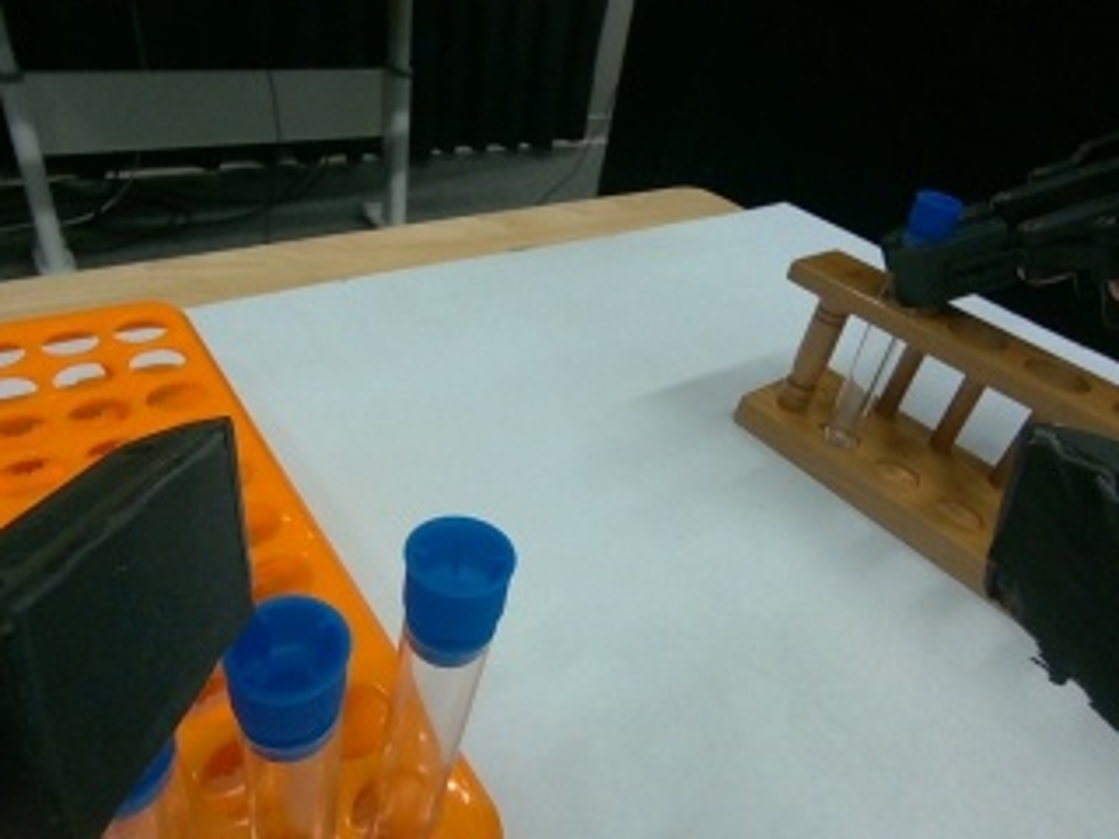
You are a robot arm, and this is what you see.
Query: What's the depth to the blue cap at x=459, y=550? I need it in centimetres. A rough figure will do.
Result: approx. 11 cm
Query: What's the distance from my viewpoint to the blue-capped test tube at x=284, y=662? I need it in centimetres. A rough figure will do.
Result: approx. 10 cm
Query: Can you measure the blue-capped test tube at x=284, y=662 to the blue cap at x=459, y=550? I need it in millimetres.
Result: approx. 28 mm
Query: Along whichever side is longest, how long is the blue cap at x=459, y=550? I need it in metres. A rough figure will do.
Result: approx. 0.02 m
